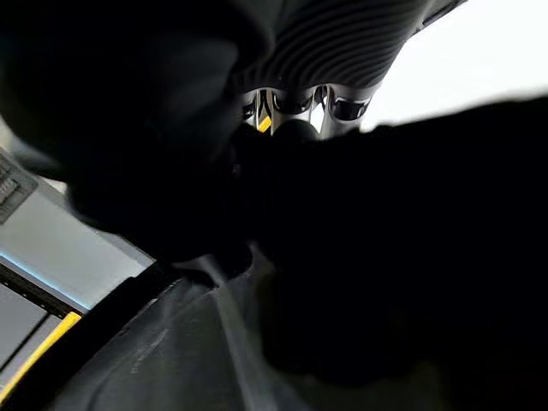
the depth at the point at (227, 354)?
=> I'd say 7.2 cm.
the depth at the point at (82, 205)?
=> I'd say 6.3 cm.
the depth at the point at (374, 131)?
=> I'd say 7.4 cm.
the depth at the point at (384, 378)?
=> I'd say 6.1 cm.
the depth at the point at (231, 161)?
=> I'd say 7.5 cm.
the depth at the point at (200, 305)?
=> I'd say 8.5 cm.
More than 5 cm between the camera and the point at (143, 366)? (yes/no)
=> Yes.
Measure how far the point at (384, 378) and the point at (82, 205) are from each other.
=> Around 8.4 cm.
